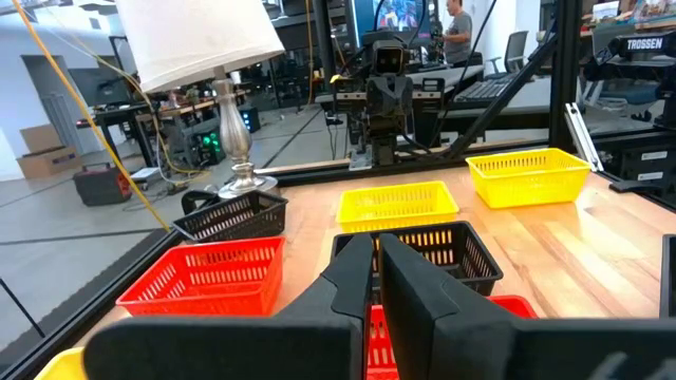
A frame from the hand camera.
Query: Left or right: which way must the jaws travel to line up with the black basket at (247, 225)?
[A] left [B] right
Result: A
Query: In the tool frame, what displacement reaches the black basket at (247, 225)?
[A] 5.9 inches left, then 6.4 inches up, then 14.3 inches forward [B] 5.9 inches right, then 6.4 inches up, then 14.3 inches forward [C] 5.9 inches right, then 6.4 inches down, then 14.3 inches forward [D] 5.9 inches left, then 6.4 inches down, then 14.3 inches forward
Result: D
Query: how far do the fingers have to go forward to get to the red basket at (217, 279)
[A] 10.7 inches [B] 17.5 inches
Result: A
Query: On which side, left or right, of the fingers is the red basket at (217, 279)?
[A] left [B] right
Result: A
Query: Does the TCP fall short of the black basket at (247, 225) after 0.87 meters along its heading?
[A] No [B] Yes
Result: A
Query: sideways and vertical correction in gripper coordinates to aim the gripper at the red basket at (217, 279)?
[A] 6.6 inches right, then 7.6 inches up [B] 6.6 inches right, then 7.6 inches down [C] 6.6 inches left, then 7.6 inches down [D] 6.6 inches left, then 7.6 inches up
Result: C
